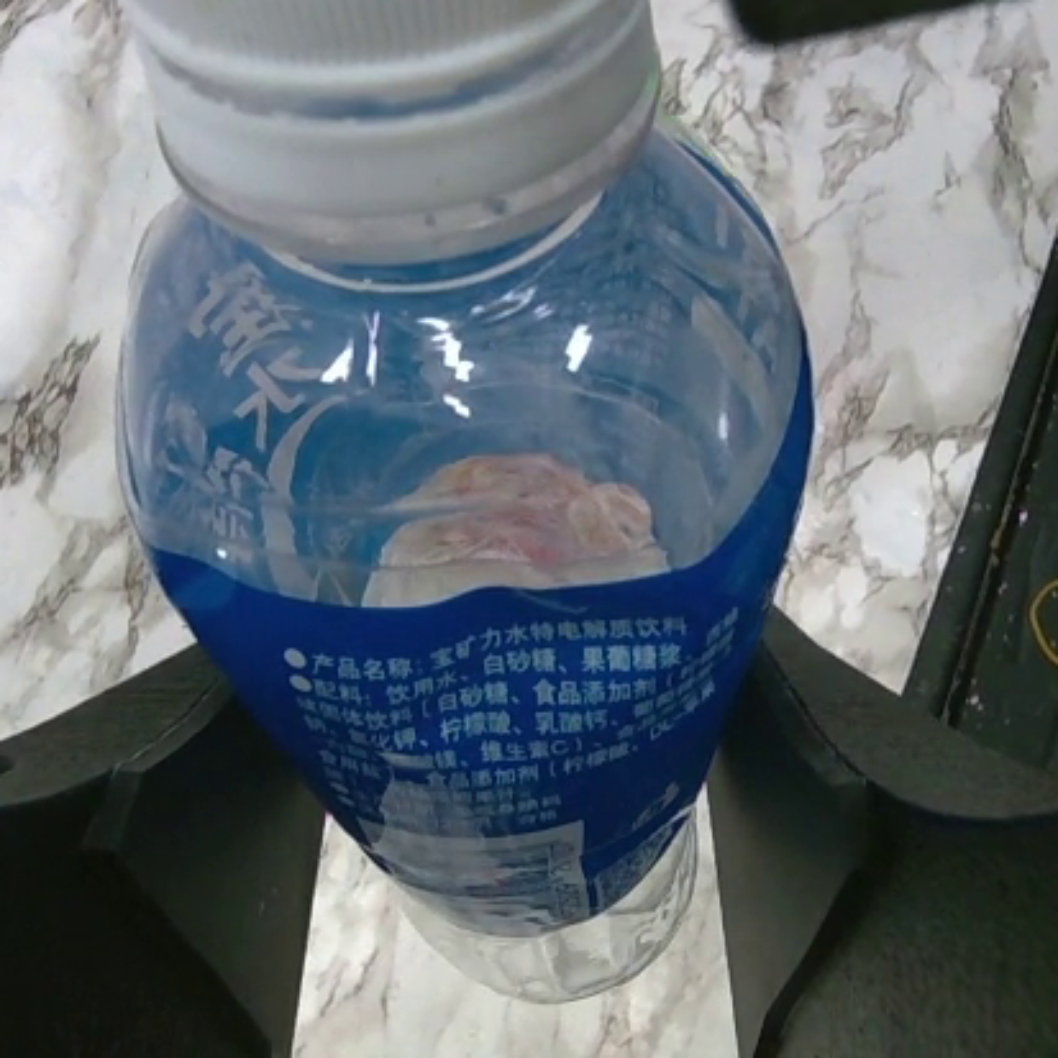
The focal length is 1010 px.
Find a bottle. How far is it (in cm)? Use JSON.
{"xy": [464, 372], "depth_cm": 7.1}
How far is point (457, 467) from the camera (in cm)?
7.1
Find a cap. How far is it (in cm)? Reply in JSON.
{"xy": [390, 21], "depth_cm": 5.6}
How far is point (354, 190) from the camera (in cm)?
6.4
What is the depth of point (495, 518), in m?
0.070
